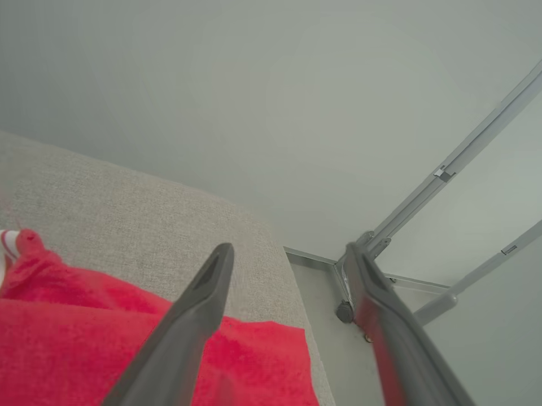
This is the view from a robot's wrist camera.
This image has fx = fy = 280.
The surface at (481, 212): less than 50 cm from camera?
no
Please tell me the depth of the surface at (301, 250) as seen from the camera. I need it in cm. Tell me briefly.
87.9 cm from the camera.
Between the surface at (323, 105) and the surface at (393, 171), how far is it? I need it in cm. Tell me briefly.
My estimate is 28.5 cm.
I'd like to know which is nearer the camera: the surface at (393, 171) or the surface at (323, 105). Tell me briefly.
The surface at (323, 105), I think.
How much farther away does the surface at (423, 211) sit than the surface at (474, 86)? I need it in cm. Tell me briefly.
My estimate is 19.8 cm.
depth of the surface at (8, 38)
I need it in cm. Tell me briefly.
It's roughly 44.5 cm from the lens.
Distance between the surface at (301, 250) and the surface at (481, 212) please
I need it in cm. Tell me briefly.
roughly 58.1 cm
